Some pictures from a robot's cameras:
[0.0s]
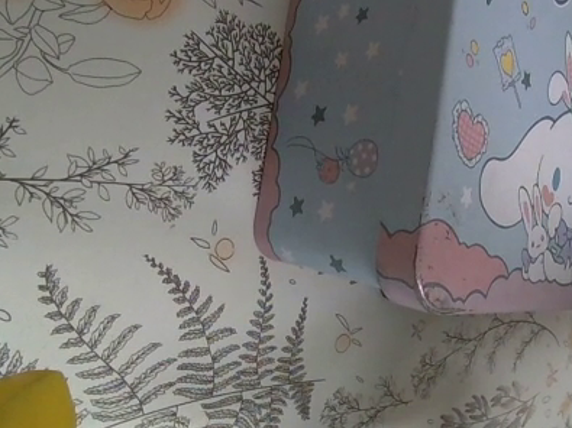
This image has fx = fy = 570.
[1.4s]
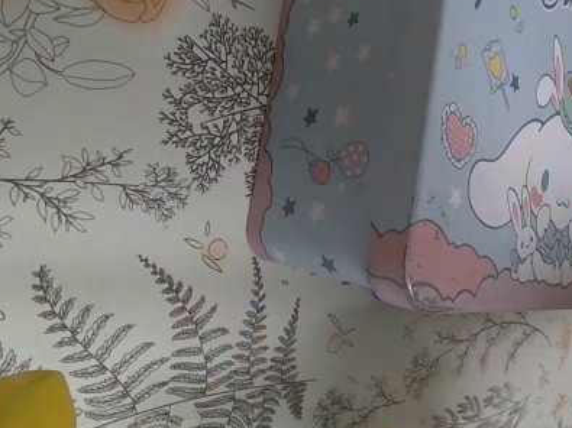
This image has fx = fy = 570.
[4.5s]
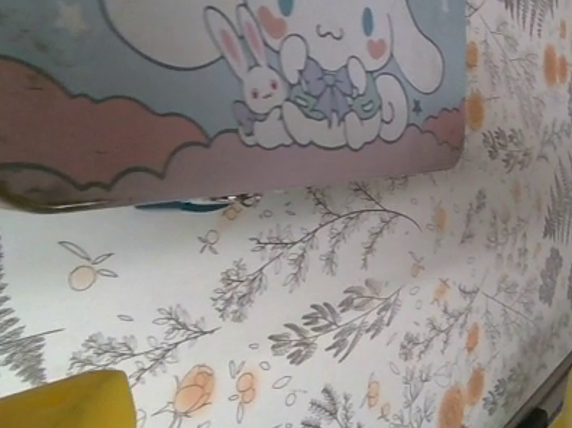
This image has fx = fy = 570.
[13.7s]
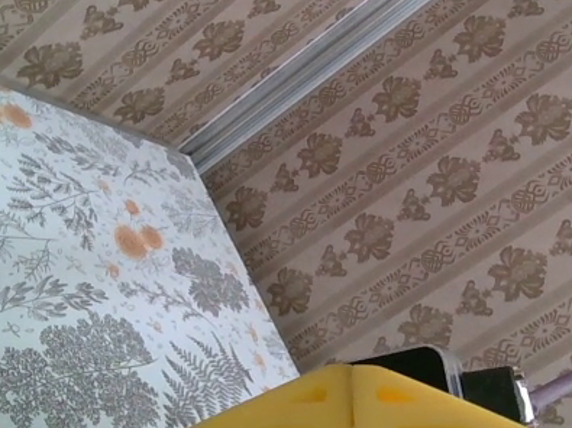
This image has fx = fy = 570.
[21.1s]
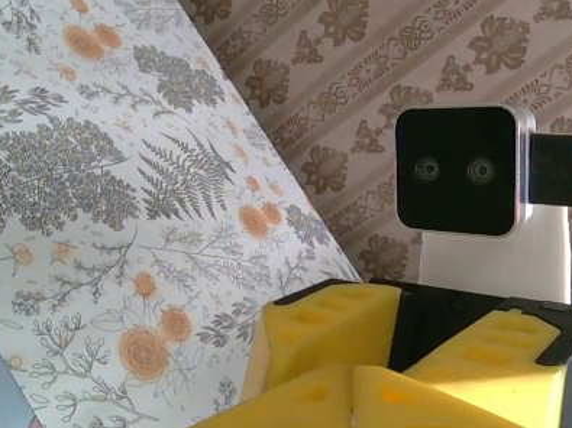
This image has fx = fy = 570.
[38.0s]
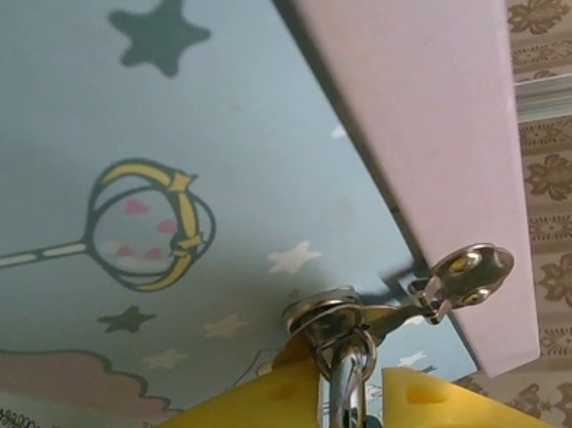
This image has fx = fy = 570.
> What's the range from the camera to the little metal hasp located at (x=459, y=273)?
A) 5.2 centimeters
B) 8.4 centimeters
B
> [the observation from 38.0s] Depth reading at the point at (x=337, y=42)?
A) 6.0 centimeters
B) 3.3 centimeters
A
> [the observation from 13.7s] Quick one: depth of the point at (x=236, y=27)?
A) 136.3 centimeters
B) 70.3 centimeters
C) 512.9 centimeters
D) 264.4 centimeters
B
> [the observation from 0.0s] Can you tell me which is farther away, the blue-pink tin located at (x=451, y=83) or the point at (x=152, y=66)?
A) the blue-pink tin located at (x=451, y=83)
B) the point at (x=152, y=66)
B
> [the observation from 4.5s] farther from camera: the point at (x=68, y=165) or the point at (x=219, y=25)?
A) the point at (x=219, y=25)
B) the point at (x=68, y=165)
A
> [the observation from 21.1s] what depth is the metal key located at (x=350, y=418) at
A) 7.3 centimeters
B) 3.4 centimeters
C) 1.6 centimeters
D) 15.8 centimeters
A
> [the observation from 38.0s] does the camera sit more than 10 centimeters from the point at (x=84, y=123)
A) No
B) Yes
A
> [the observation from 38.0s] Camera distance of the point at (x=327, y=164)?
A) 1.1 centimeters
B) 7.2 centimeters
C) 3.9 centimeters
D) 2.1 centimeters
B
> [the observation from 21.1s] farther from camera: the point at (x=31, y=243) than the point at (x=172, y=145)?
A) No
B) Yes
A
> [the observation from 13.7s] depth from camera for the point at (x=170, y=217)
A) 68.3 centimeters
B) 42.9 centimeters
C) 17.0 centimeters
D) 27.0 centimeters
A
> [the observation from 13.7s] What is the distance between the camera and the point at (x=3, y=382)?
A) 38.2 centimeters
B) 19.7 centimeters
A
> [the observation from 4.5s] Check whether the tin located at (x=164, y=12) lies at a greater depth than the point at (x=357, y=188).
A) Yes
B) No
B
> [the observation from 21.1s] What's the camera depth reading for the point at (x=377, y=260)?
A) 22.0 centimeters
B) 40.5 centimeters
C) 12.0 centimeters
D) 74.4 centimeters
D
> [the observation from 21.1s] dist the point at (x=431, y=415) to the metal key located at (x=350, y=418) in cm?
1.1 centimeters
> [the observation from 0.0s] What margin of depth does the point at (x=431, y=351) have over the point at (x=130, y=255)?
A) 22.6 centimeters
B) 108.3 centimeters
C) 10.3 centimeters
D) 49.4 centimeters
C
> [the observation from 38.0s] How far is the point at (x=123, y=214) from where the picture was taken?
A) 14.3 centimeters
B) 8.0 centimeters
B
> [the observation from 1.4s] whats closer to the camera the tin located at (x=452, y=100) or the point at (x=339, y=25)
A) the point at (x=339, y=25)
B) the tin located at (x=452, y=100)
B
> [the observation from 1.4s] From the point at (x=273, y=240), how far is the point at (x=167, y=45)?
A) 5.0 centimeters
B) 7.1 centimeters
B
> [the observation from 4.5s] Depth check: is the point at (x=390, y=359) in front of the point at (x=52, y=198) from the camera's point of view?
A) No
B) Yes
A
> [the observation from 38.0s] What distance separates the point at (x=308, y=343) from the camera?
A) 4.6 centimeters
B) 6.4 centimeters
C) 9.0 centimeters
C
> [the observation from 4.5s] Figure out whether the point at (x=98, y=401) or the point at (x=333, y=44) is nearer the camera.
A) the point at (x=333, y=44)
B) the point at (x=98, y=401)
B
